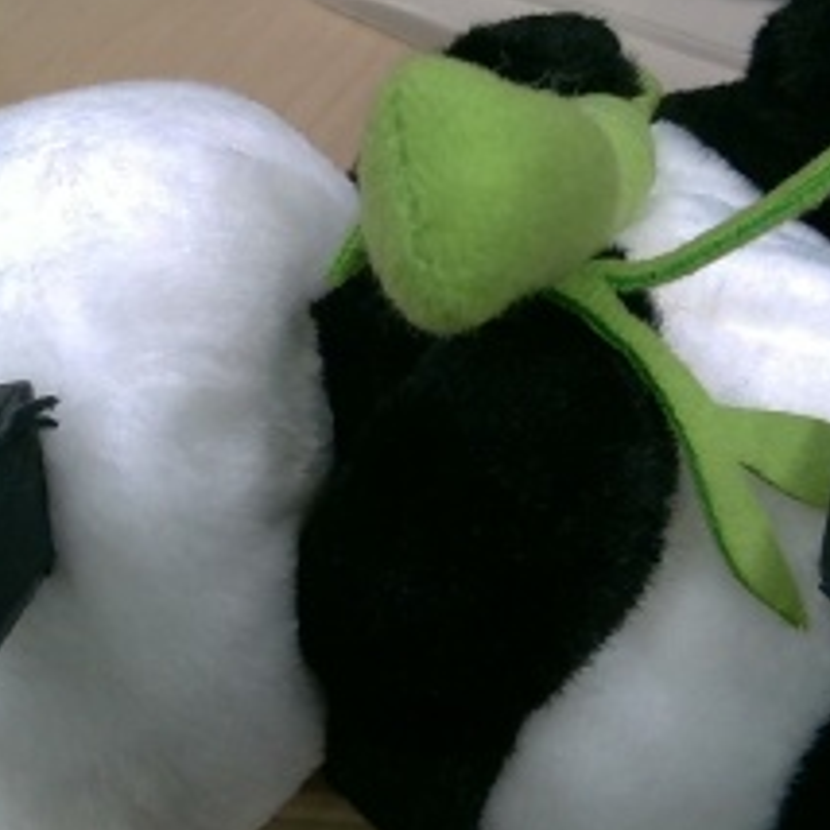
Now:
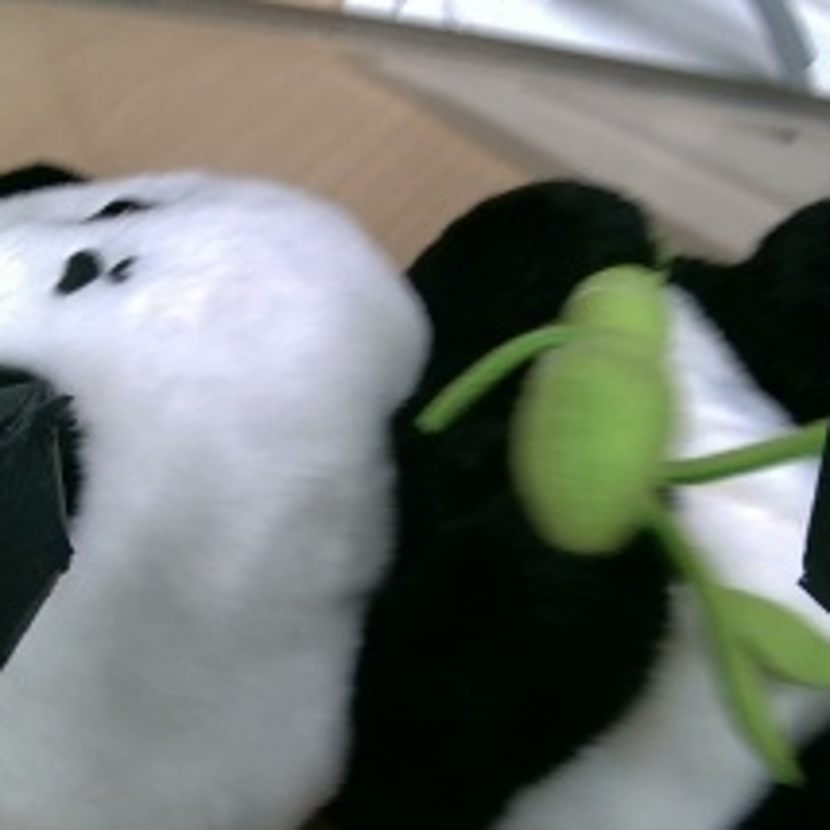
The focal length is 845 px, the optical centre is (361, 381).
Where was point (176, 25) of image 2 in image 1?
out of view
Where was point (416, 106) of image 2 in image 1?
[345, 20]
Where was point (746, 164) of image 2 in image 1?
[716, 30]
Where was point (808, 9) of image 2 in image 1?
out of view
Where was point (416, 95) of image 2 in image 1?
[342, 7]
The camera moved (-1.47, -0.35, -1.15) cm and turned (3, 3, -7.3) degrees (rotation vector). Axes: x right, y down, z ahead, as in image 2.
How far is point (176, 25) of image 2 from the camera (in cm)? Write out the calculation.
Same point in image 1: out of view, so can't triangulate
Depth by eye ≈ 16.5 cm
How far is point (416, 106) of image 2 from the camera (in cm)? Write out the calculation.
Same point in image 1: (345, 20)
Lens distortion: small
With the camera's turn undone = (345, 20) rotated by (-3, -3, 7.3) degrees = (344, 69)
Disparity in x = 344 − 416 = -72 px
Pixels from centre = 344 − 361 = -17 px
Depth = (focal length × move right − pixels from centre × move ahead) / disparity = (845 × (-1.47) − (-17) × (-1.15)) / (-72) = (-1242.15 − 19.55) / (-72) = -1261.7 / (-72) = 17.5 cm
